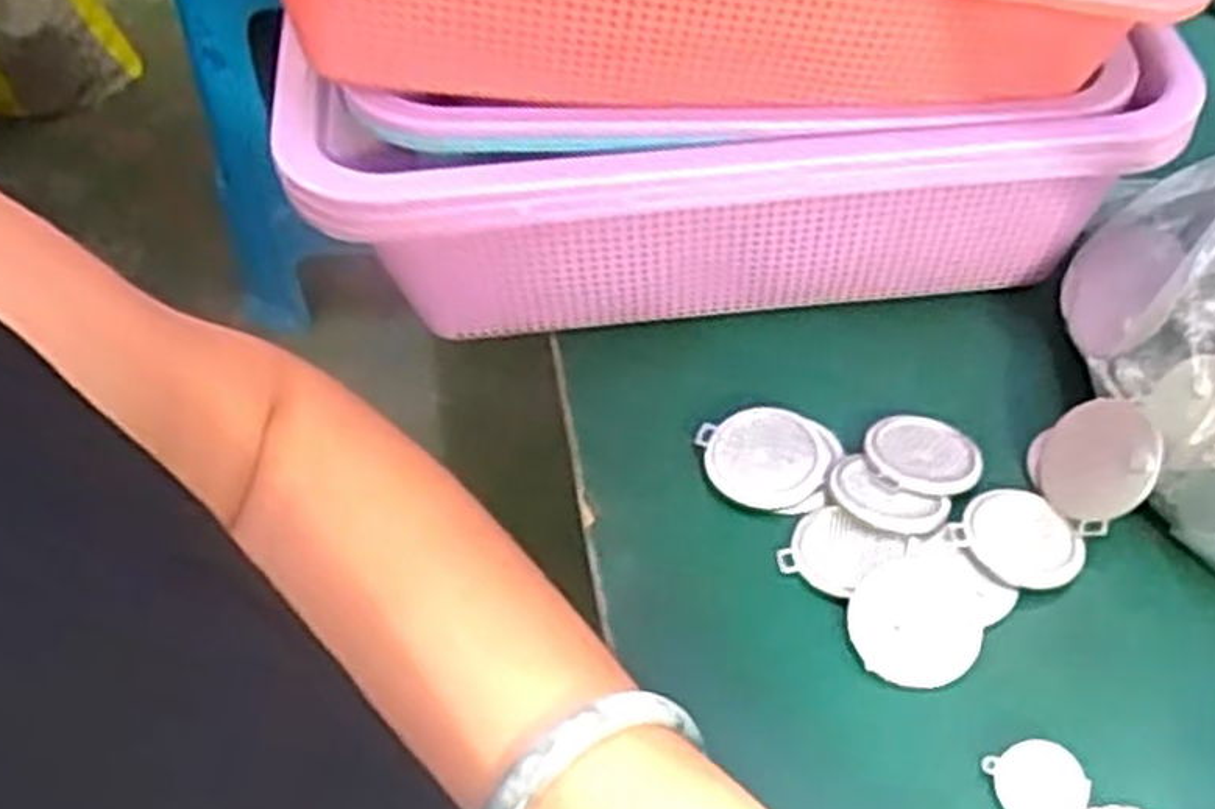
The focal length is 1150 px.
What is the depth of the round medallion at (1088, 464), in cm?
37.5
